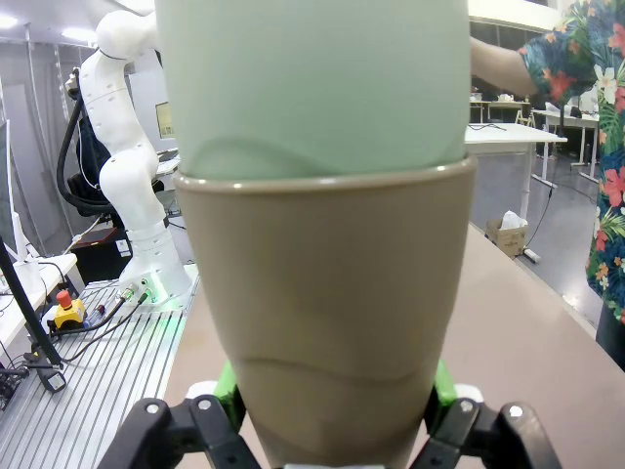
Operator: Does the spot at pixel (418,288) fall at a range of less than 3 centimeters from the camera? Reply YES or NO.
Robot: NO.
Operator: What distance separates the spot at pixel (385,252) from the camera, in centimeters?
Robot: It's roughly 6.6 centimeters from the lens.
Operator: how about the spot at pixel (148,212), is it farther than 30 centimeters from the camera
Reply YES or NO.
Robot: YES.
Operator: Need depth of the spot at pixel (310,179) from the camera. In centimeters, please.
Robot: The camera is 6.2 centimeters from the spot at pixel (310,179).
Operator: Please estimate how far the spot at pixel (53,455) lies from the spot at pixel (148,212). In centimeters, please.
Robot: They're about 58.3 centimeters apart.
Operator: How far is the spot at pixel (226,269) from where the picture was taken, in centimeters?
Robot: Estimated at 7.4 centimeters.
